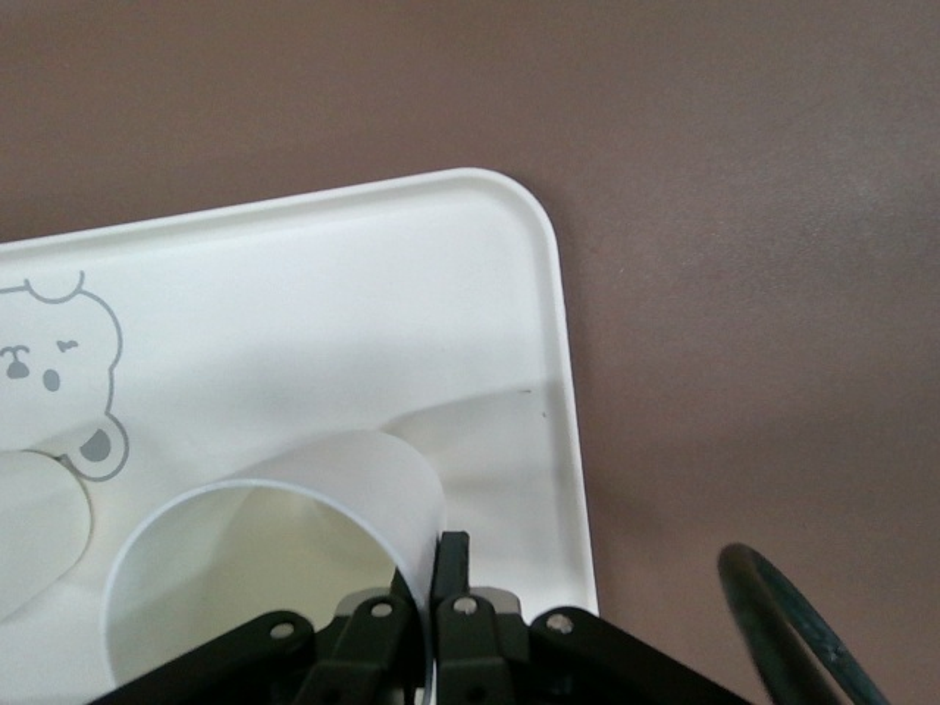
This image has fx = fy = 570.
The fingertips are 6 cm off the table.
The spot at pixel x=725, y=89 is 0 cm above the table.
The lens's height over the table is 22 cm.
